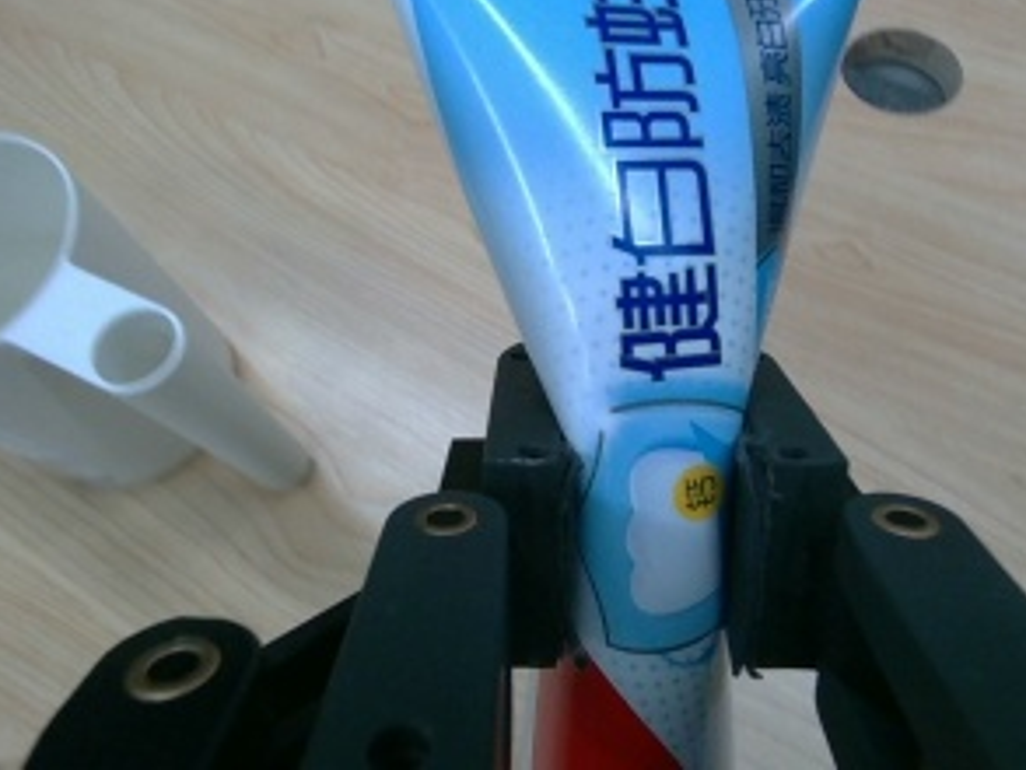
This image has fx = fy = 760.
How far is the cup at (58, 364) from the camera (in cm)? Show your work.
Physical size ≈ 7.4 cm
Edge pixels: (24, 457), (113, 218)
Apparent size = √((113 − 24)² + (457 − 218)²) = 255 px
Depth = focal length × physical size / apparent size = 760 × 7.4 / 255 = 22.1 cm
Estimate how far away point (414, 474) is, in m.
0.26
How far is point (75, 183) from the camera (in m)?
0.20
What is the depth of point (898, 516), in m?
0.07
